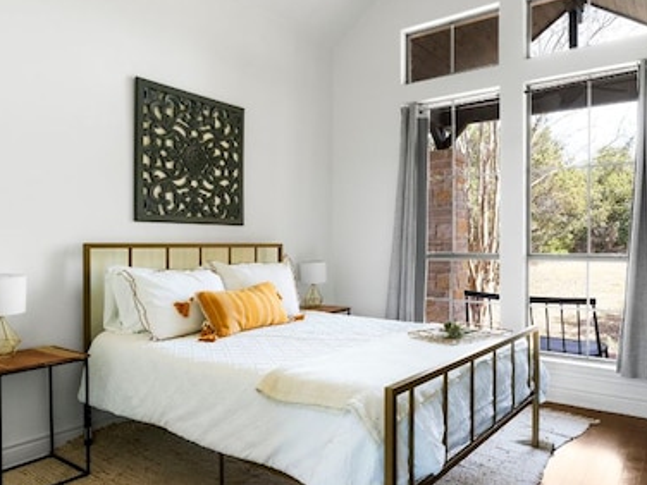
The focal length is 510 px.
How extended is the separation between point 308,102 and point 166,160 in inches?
67.0

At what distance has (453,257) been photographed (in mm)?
4396

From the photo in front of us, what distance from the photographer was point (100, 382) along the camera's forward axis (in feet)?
9.31

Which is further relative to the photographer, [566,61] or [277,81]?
[277,81]

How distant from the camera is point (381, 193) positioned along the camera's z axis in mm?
4689

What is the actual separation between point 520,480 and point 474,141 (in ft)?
8.99

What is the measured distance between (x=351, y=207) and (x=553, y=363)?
223 cm

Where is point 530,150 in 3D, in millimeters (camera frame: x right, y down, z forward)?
(1635, -721, 3943)

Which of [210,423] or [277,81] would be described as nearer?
[210,423]

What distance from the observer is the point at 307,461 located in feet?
6.06

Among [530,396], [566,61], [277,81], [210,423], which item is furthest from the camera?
[277,81]

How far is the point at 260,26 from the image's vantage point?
169 inches

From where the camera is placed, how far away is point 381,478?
167cm

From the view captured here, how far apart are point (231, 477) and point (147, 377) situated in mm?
659

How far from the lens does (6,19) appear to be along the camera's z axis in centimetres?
281

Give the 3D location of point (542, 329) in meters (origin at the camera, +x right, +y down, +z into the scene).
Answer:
(1.74, 0.69, 3.95)

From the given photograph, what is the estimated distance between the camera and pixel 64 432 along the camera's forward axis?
120 inches

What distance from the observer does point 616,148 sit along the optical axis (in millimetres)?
3569

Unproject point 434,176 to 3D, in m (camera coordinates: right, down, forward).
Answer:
(0.99, -0.59, 4.50)

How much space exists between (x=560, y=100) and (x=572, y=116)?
153 mm

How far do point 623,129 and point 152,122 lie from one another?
10.7ft

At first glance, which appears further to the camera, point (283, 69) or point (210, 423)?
point (283, 69)

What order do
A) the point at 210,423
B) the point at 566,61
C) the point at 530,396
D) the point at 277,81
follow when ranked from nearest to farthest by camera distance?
the point at 210,423 → the point at 530,396 → the point at 566,61 → the point at 277,81
